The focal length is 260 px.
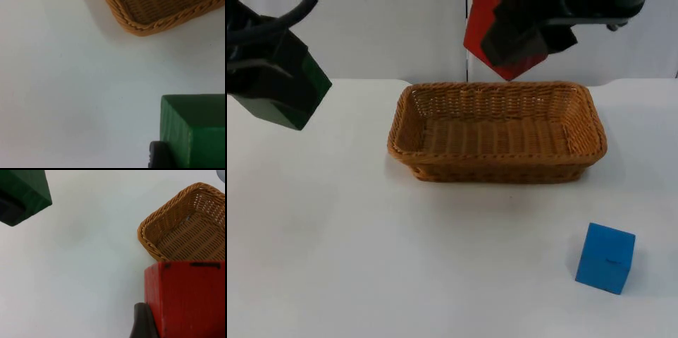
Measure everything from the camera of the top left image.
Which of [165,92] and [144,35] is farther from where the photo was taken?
[165,92]

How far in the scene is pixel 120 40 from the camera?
0.39m

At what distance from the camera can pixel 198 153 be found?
8.2 cm

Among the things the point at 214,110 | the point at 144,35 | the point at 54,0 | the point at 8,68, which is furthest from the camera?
the point at 54,0

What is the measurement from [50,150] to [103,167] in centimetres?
7.6

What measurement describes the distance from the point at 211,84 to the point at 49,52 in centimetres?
24.2

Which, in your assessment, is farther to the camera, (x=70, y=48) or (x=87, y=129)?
(x=70, y=48)

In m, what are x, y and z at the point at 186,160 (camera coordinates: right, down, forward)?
(0.024, 0.025, 0.085)

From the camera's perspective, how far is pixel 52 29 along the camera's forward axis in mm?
398

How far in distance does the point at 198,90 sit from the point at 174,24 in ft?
0.35

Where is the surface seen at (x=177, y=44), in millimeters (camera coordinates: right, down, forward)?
(99, -60, 391)

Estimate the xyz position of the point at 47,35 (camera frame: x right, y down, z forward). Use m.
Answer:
(-0.097, -0.073, 0.396)

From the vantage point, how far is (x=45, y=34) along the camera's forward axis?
39.7 cm

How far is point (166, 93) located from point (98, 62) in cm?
11.0

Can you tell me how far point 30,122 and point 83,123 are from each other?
73mm

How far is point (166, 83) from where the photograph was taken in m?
0.38

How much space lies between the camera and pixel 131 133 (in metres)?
0.36

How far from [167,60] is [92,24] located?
0.13m

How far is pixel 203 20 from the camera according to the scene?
0.40 m

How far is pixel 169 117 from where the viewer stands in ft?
0.36

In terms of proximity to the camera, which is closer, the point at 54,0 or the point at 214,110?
the point at 214,110

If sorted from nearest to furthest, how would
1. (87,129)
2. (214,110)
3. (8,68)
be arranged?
(214,110)
(87,129)
(8,68)

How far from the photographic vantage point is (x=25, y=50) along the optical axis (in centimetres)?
39.0
